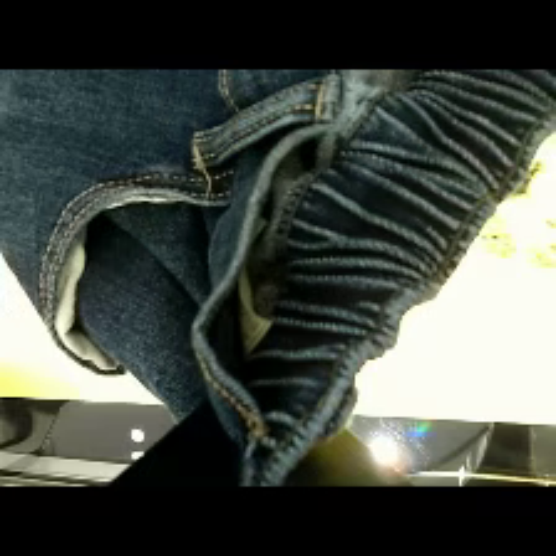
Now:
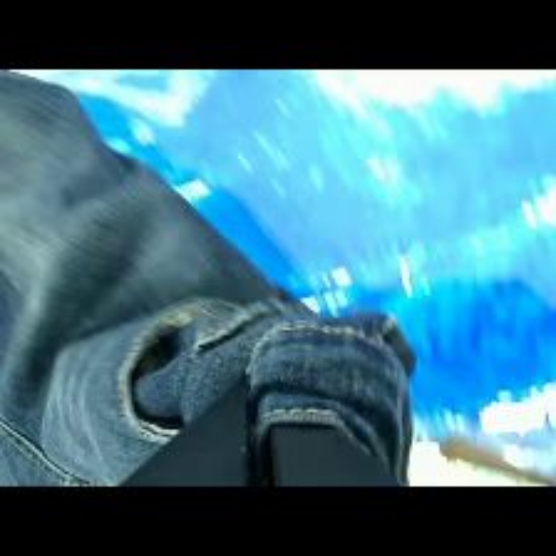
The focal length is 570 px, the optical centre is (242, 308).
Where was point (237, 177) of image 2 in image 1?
out of view
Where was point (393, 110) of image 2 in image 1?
out of view
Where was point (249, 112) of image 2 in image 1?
out of view
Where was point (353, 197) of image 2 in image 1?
out of view
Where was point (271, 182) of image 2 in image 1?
out of view
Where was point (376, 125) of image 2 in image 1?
out of view
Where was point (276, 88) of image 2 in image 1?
out of view
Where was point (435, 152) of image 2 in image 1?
out of view
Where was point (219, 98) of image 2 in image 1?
out of view
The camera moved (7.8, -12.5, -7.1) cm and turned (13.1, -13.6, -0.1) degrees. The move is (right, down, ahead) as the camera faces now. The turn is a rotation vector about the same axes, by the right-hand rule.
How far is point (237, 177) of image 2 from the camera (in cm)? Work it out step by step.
Same point in image 1: out of view, so can't triangulate
Depth ≈ 30.5 cm
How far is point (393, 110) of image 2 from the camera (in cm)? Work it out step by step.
Same point in image 1: out of view, so can't triangulate
Depth ≈ 25.6 cm
